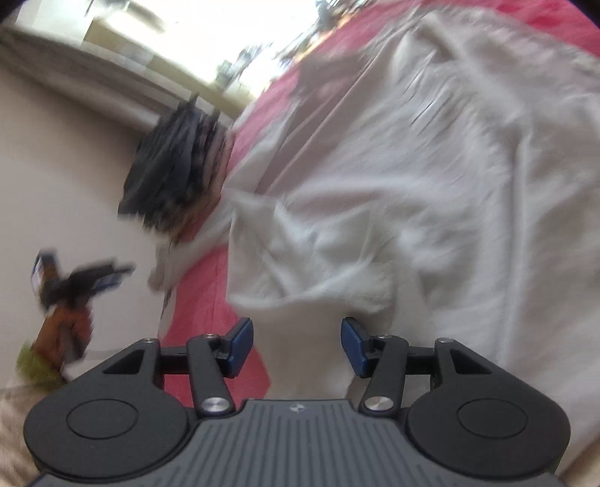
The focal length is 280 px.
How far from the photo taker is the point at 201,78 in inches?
62.33

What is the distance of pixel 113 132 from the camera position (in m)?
1.292

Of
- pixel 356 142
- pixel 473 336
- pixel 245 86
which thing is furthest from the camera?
pixel 245 86

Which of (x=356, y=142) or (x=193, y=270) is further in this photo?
(x=193, y=270)

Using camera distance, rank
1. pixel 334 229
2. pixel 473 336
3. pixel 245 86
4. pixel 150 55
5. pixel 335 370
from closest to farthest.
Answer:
pixel 473 336
pixel 335 370
pixel 334 229
pixel 150 55
pixel 245 86

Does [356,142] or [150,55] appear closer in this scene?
[356,142]

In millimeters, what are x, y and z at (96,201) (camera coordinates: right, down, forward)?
(-1030, -284, 1130)

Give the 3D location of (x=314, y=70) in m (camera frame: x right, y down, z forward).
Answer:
(0.027, -0.320, 0.402)

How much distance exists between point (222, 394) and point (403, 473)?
0.152 feet

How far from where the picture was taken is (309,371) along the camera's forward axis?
0.644 feet

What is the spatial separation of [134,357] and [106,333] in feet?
3.985

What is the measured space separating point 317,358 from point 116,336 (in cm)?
117.6

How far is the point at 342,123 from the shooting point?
1.031 feet

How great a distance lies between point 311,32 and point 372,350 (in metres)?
3.170

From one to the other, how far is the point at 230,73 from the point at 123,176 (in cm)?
108.8

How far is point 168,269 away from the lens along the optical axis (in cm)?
52.7

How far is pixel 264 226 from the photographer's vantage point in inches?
12.27

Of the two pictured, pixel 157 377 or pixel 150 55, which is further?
pixel 150 55

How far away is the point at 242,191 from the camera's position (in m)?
0.379

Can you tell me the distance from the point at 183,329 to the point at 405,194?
1.233ft

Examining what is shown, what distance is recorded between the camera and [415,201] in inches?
7.70

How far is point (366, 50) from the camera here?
0.363m

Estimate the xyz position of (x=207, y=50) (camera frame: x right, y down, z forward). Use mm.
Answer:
(-817, -1840, 1885)
